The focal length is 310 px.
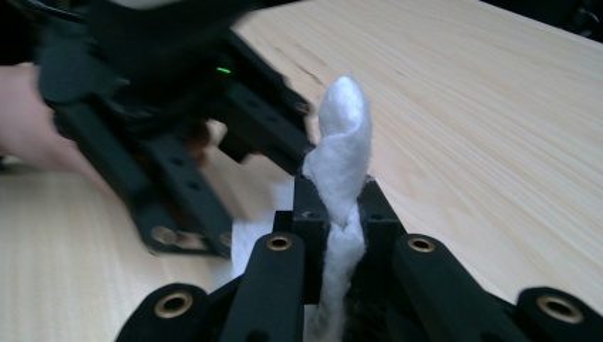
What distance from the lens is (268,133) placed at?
0.135m

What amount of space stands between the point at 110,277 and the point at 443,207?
0.203 m

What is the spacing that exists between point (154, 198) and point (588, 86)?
1.300 ft

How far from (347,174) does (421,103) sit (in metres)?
0.226

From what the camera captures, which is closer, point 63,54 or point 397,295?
point 397,295

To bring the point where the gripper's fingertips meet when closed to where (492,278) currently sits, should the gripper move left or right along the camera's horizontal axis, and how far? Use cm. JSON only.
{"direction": "right", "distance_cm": 9.6}

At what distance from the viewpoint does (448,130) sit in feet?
0.835

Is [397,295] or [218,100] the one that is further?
[218,100]

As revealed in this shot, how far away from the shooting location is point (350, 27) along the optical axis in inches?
15.43

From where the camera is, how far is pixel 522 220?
0.195m

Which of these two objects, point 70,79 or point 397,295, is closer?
point 397,295

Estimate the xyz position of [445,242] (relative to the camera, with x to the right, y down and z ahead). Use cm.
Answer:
(8.6, 4.3, 18.4)

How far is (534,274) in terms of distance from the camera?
0.559 feet

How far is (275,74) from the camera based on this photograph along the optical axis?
0.465 ft

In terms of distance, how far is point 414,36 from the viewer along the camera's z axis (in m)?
0.376

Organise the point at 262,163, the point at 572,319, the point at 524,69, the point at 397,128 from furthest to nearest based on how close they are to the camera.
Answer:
the point at 524,69 > the point at 397,128 > the point at 262,163 > the point at 572,319

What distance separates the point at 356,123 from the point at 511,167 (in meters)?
0.201

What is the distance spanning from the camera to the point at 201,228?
0.108 m

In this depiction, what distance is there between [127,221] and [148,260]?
34 millimetres

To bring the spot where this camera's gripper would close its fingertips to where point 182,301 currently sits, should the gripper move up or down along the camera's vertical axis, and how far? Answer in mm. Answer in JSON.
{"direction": "down", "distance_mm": 18}

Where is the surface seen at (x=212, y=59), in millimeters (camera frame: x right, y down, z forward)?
(-37, -47, 129)

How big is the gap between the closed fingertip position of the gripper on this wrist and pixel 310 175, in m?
0.018

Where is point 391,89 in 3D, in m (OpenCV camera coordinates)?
(0.087, -0.078, 0.296)

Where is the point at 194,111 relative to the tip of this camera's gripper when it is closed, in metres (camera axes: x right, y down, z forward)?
(-0.052, -0.031, 0.014)

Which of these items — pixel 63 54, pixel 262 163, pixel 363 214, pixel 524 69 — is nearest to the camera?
pixel 363 214

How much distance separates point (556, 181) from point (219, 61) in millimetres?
238

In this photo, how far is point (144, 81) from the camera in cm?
10.7
